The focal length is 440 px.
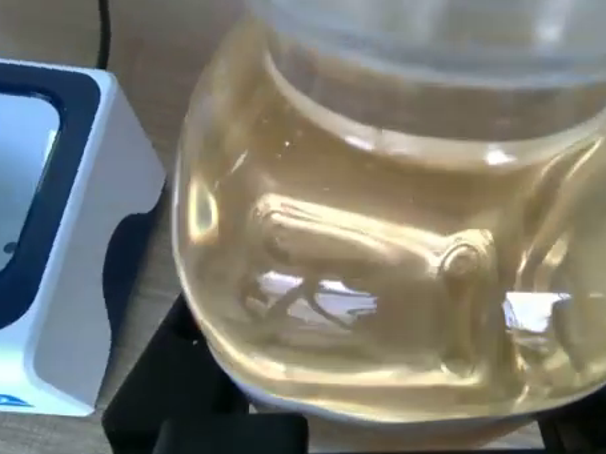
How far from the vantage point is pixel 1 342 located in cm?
12.7

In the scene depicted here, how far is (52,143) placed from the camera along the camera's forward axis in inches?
6.23

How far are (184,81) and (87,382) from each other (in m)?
0.168

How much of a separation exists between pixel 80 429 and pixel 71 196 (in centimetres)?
9.1

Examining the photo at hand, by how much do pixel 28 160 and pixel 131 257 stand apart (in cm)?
5.0

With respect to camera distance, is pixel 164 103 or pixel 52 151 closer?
pixel 52 151

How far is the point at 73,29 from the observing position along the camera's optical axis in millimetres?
265

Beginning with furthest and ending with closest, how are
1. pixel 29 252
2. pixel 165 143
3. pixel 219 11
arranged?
pixel 219 11
pixel 165 143
pixel 29 252

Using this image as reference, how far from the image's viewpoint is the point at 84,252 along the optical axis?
0.148 m

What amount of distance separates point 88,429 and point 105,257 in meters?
0.067

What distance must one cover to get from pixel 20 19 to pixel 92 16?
0.131ft

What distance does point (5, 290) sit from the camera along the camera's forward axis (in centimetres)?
13.3

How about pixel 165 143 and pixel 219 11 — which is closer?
pixel 165 143

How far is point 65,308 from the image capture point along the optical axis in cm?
13.9

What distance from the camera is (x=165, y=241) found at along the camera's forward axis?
0.663 feet

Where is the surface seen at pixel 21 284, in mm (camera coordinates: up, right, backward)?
(-17, -82, -133)

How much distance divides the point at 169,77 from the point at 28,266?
15.3cm

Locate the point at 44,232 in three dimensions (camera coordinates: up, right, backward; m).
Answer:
(-0.002, -0.079, -0.139)

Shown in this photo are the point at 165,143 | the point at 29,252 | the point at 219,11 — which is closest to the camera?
the point at 29,252

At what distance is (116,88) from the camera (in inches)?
6.40

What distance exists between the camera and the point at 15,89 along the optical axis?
0.538ft

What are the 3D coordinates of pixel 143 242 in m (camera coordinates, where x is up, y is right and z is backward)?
(-0.007, -0.068, -0.193)

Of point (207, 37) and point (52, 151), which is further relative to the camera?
point (207, 37)
